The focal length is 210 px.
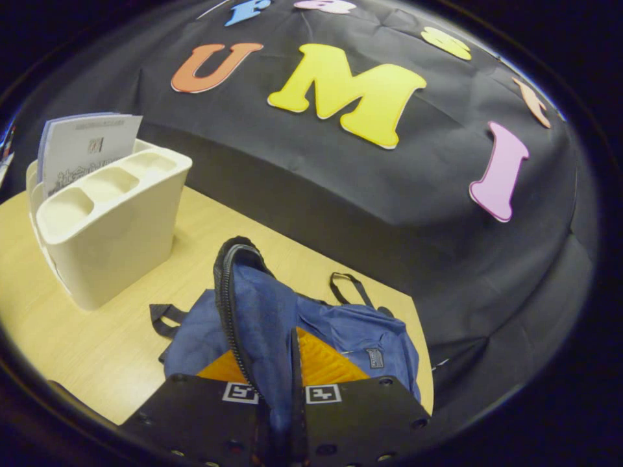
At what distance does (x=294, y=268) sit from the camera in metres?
0.469

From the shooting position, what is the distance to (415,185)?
1.471 ft

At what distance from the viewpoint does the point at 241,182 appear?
52.1cm

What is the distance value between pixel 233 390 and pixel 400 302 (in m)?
0.590

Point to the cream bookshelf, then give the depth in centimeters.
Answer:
(109, 220), 13.3 centimeters

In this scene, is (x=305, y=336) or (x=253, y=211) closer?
(x=305, y=336)

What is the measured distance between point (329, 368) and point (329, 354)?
1.5 cm

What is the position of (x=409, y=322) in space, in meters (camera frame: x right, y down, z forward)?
(0.280, 0.271, 0.480)

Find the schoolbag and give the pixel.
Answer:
(285, 324)

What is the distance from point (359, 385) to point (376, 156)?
1.630ft

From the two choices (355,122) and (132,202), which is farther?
(355,122)

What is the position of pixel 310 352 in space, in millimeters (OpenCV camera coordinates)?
(2, 79, 103)

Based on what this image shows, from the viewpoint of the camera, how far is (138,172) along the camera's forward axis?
7.38 inches

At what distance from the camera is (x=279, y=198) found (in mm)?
522

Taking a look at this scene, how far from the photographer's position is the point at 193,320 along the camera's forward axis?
19.5cm

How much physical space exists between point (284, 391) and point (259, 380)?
0.013m

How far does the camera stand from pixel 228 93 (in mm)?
430

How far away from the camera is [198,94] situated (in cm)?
42.8

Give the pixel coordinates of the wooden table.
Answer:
[85, 336]

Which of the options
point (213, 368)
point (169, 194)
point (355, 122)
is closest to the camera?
point (213, 368)
